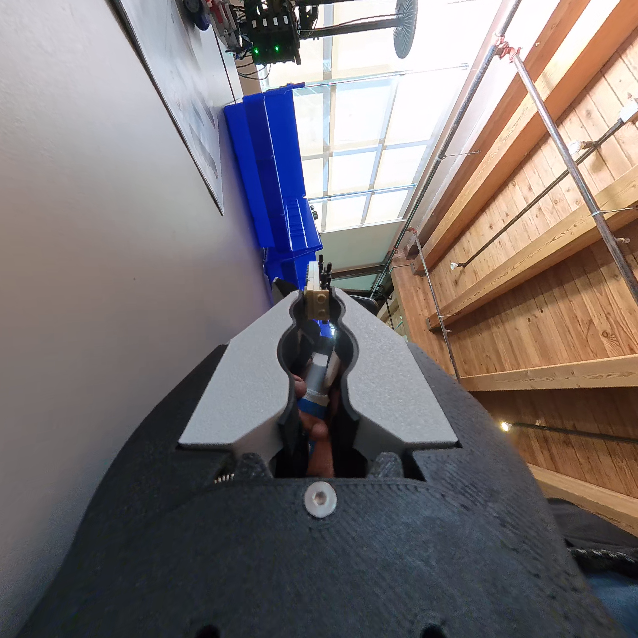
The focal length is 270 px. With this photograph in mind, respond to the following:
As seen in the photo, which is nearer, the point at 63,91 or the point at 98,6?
the point at 63,91

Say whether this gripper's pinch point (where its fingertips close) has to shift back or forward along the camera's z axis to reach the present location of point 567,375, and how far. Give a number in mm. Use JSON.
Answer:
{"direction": "forward", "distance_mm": 2419}

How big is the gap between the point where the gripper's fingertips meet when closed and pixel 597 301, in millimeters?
3456

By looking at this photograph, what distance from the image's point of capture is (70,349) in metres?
0.07

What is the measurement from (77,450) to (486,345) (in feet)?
16.05

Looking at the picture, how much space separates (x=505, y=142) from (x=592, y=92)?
26.75 inches

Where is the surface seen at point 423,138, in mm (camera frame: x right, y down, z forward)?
(1304, -2257, 3351)

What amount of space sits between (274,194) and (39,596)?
0.40 metres

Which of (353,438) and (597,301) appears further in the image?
(597,301)

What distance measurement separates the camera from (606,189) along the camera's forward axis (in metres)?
1.99

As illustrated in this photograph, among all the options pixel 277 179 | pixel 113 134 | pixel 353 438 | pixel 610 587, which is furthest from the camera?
pixel 277 179

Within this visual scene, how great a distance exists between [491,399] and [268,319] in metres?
5.10

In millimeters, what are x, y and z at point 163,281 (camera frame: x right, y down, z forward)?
(-70, -17, 121)

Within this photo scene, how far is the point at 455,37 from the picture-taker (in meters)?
2.38

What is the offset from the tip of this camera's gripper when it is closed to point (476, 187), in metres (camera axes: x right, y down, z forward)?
(1.986, -1.647, 3.227)

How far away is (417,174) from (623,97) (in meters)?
2.09

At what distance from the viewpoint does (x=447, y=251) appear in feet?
15.92

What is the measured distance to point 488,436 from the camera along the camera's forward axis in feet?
0.21

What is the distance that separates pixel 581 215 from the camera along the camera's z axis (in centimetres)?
219.7

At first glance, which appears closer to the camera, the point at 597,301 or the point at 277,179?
the point at 277,179

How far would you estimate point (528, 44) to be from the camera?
7.661ft

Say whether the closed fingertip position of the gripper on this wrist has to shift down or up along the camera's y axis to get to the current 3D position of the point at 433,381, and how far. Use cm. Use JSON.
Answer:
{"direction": "down", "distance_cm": 3.5}

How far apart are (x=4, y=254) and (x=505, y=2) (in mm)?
3687

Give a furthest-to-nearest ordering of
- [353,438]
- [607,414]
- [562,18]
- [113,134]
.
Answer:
1. [607,414]
2. [562,18]
3. [113,134]
4. [353,438]

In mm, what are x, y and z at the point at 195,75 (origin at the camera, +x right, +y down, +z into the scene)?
(-103, -204, 224)

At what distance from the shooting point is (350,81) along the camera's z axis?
2558 mm

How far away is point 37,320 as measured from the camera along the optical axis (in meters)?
0.06
